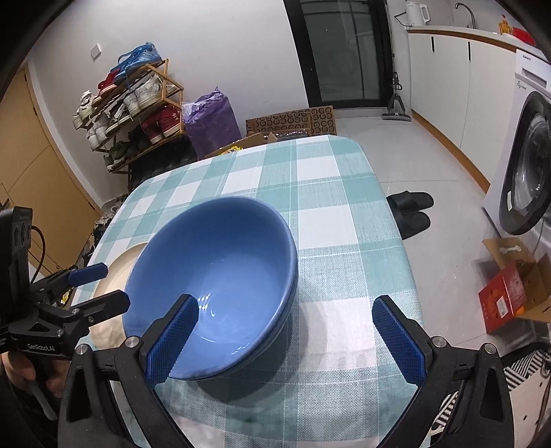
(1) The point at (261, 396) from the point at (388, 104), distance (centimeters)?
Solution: 200.4 centimeters
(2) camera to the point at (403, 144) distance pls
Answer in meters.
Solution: 1.175 meters
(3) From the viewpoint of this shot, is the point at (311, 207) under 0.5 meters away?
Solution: Yes
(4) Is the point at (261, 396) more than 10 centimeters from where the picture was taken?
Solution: Yes
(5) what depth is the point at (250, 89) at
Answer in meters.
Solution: 0.919 meters
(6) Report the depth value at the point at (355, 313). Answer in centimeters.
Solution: 20.3 centimeters
